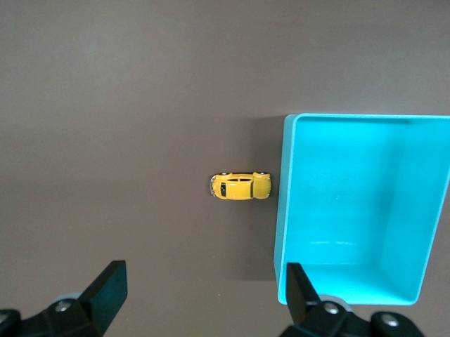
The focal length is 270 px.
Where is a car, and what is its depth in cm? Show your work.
Position in the image: (241, 187)
Edge pixels: (210, 187), (271, 185)
Size in the image = √((271 − 210)² + (187 − 185)²) = 61 px
Physical size ≈ 11.0 cm
Distance from the camera = focal length × physical size ÷ size in the image = 270 × 11.0 ÷ 61 = 48.7 cm
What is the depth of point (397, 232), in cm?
49.9
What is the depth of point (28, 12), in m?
0.426
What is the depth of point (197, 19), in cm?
43.0
